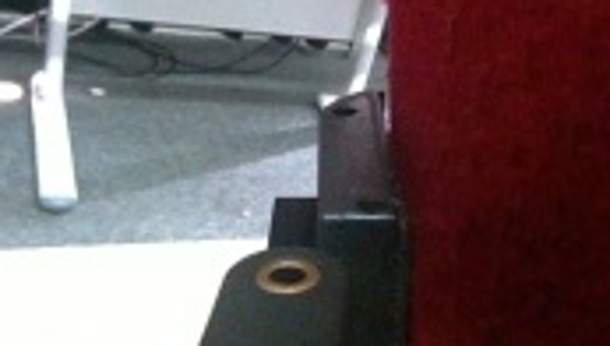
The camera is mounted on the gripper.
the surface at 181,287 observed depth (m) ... 0.50
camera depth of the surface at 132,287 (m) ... 0.49
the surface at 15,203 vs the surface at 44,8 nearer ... surface at 15,203
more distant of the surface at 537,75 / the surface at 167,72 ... surface at 167,72
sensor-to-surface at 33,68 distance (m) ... 1.85
